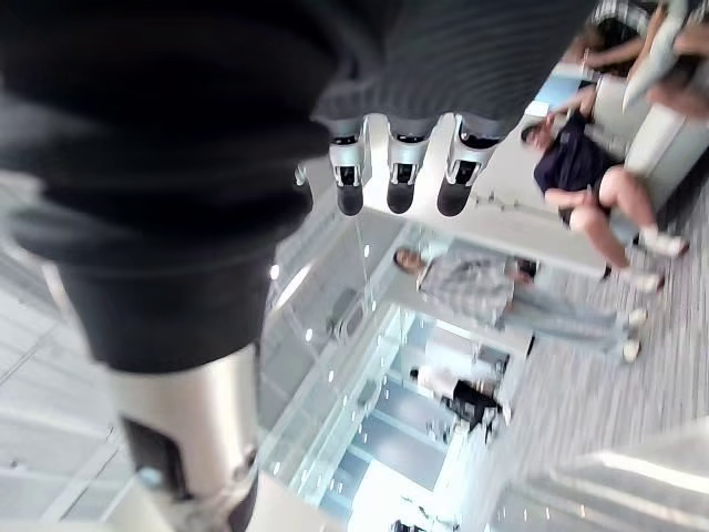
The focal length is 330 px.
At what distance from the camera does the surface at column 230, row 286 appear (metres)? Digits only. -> 0.062
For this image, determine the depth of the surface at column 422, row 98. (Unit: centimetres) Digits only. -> 7.5
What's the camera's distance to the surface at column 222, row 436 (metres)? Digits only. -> 0.074
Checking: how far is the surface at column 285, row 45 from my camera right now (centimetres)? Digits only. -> 4.7
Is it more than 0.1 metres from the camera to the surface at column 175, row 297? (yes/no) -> No.
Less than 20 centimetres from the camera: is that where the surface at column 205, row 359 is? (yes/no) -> Yes.
